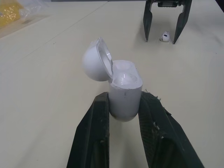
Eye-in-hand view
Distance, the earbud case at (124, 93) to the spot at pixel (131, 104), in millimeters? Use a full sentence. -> The segment joining the earbud case at (124, 93) and the spot at pixel (131, 104) has a length of 9 millimetres.
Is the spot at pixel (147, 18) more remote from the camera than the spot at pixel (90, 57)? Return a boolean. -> true
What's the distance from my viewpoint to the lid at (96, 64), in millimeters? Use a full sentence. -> The picture puts the lid at (96, 64) at a depth of 76 millimetres.
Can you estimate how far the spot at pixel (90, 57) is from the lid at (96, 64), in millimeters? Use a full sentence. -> A straight line from the lid at (96, 64) to the spot at pixel (90, 57) would be 5 millimetres long.
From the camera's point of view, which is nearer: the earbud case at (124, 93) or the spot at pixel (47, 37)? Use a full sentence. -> Of the earbud case at (124, 93) and the spot at pixel (47, 37), nearest the camera position is the earbud case at (124, 93).
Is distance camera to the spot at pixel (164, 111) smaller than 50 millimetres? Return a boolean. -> false
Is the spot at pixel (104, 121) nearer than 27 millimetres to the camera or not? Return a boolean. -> false
